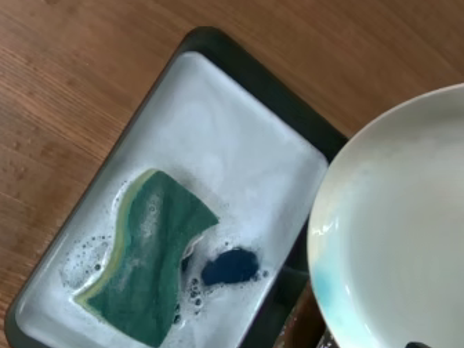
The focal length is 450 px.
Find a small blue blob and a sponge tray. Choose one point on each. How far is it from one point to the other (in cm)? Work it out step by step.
Small blue blob: pixel (228, 267), depth ~ 37.1 cm
Sponge tray: pixel (228, 140), depth ~ 37.2 cm
Gap in the image plane ~ 10.5 cm
Depth gap = 37.2 - 37.1 = 0.1 cm
Straight-line distance = sqrt(gap in the image plane**2 + depth gap**2) = sqrt(10.5**2 + 0.1**2) = 10.5 cm
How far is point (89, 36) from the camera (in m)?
0.343
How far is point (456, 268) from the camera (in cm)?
21.3
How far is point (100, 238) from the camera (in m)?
0.335
